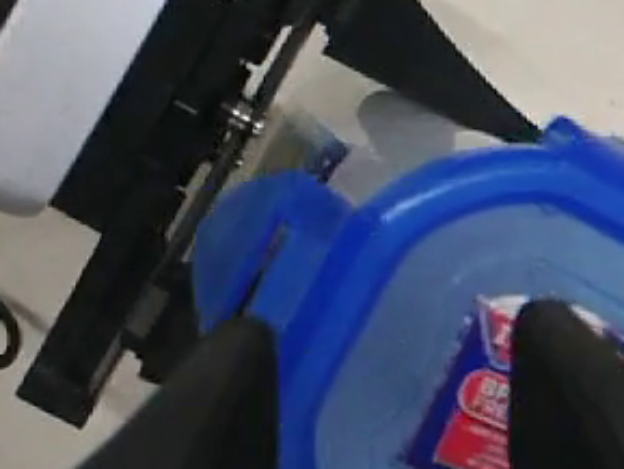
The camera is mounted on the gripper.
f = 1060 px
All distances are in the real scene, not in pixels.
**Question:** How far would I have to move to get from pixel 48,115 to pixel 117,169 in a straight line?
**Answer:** That's roughly 0.045 metres.

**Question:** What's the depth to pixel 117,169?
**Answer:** Close to 0.231 metres.

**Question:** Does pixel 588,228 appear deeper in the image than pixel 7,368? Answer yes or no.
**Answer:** no

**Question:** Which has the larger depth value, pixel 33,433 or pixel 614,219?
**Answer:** That would be pixel 33,433.

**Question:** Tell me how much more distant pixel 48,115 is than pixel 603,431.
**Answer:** Around 0.099 metres deeper.

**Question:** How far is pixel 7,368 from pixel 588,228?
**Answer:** About 0.270 metres apart.

